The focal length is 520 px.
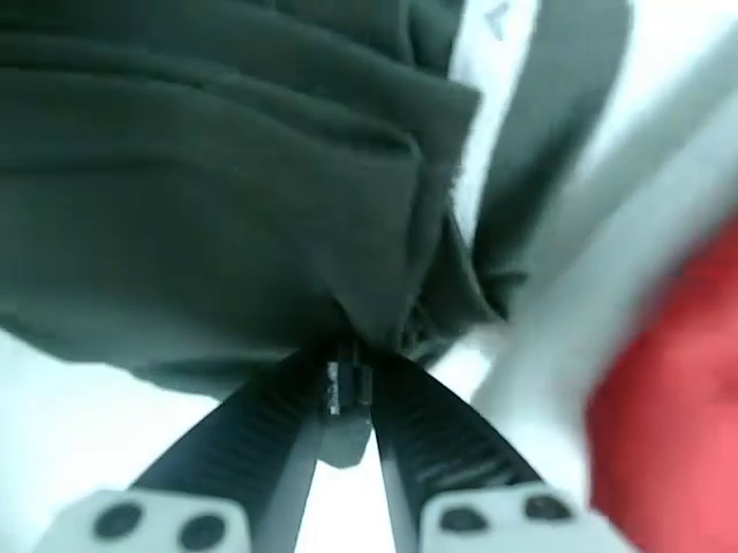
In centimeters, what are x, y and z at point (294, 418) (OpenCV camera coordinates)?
(-1.6, 2.7, 9.9)

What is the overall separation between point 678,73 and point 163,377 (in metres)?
0.140

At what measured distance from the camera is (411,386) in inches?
4.34

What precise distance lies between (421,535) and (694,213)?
0.232 ft

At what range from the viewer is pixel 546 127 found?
98 mm

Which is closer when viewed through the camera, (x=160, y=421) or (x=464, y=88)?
(x=464, y=88)

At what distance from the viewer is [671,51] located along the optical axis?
0.299ft

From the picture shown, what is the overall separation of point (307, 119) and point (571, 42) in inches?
1.96

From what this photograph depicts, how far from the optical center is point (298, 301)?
0.409 feet

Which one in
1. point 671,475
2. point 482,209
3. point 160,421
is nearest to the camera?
point 671,475

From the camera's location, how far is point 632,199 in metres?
0.099

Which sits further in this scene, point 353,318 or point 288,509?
point 353,318

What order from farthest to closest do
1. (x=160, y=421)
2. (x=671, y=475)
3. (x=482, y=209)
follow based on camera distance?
(x=160, y=421) > (x=482, y=209) > (x=671, y=475)

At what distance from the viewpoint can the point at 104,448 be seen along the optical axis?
0.169m

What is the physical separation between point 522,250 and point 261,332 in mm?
67

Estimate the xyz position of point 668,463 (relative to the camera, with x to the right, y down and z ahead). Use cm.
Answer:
(4.7, 3.1, 8.6)

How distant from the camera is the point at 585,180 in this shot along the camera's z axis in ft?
0.338

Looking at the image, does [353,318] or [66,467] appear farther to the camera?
[66,467]

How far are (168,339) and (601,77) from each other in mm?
114

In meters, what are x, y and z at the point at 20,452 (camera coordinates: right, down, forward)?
(-0.122, 0.059, 0.175)

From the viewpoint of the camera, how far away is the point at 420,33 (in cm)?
9.3

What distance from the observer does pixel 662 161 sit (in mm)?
96

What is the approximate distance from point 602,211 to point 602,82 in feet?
0.080
